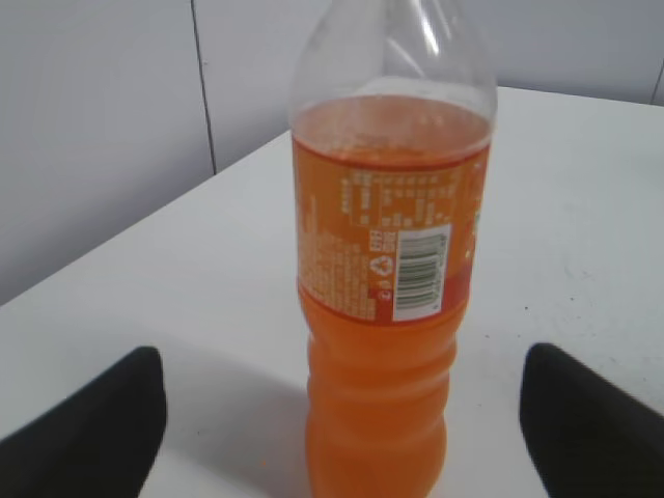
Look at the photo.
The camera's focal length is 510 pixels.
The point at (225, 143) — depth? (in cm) 53.0 cm
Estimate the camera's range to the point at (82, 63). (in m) 0.372 m
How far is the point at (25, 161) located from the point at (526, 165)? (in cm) 44.9 cm
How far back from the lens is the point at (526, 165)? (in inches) 20.9 in
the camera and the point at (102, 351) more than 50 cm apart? no
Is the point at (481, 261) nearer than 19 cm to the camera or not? no
